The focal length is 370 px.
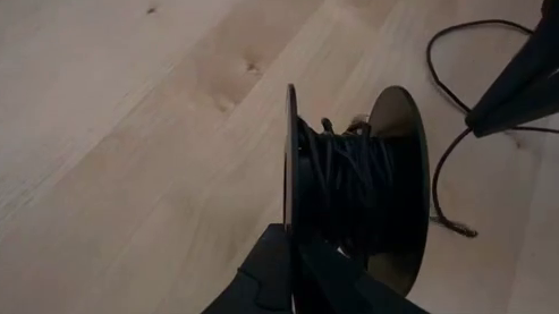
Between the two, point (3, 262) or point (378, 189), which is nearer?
point (378, 189)

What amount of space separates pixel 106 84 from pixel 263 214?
0.361ft

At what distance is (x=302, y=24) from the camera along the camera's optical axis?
0.25m

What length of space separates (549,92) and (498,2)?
17.8 cm

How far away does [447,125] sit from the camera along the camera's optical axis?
23.8cm

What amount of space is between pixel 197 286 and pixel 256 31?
0.16 meters

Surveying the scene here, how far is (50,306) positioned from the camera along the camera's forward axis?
14.0 centimetres

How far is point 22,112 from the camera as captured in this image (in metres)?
0.18

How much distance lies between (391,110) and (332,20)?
0.503ft

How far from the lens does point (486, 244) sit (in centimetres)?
20.3

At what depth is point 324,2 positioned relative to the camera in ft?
0.87

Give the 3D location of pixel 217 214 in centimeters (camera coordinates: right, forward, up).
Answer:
(-3.0, 17.5, -2.8)

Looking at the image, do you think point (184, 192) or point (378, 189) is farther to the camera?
point (184, 192)

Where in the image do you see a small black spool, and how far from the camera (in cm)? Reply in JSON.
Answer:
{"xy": [355, 181], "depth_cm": 11.1}

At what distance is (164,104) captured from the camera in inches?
7.77

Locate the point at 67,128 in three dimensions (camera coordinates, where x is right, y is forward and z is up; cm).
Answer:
(-10.6, 17.8, 1.4)

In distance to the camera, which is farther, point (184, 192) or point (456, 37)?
point (456, 37)

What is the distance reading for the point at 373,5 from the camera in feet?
0.91
